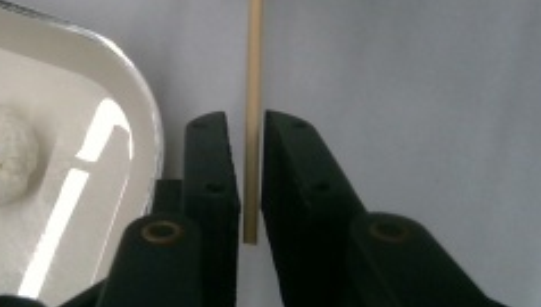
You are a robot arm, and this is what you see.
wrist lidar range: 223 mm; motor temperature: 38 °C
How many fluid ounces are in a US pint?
16 fluid ounces
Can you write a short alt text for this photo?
A robot gripper's dark jaws on either side of a thin tan stick, above a pale grey surface.
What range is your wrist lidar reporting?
223 mm
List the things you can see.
I can see two dark gripper jaws, a thin tan stick, part of a shiny pale tray, a whitish rounded lump and a grey surface.
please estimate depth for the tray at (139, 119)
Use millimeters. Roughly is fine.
120 mm
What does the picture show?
It shows my dark gripper jaws around a thin tan stick over a grey surface, with a pale tray holding a whitish lump on the left.
